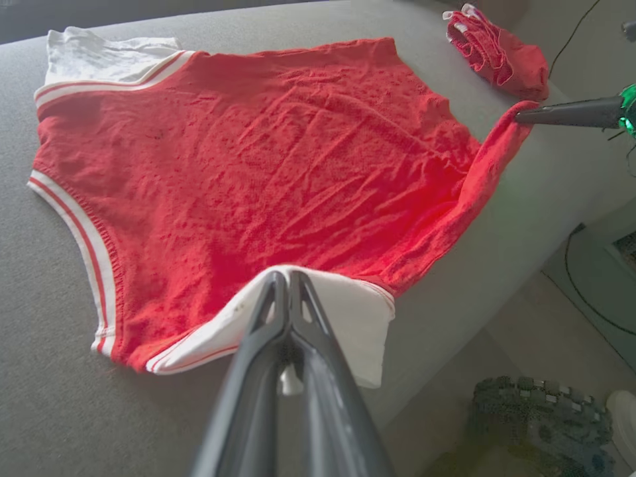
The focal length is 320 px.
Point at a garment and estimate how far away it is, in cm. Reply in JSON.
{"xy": [232, 166], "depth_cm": 28.3}
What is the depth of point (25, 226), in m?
0.218
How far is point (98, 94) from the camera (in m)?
0.278
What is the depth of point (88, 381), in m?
0.188
